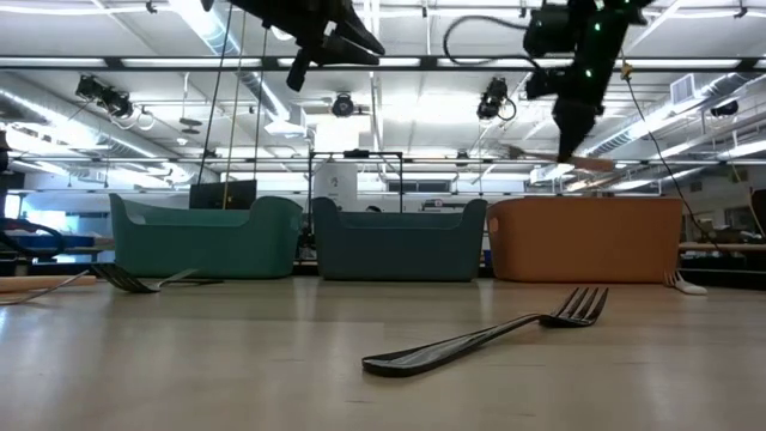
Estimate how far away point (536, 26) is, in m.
0.581
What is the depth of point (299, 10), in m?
0.445
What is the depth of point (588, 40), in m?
0.536
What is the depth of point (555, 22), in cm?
56.2
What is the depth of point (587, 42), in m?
0.538
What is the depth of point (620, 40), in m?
0.527
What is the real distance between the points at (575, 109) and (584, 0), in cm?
16.3
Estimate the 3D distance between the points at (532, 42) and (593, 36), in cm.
9.2
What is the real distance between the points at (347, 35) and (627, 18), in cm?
36.5
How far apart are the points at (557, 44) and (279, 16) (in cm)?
39.6
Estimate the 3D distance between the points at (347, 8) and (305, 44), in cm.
8.2
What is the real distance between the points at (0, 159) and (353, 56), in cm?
40.1
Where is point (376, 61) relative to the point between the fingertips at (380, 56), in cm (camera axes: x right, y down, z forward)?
-0.5, 0.5, 0.2
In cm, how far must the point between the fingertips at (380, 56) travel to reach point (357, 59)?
3.3
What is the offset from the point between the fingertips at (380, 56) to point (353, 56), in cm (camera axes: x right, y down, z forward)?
-3.3, 0.6, -1.4
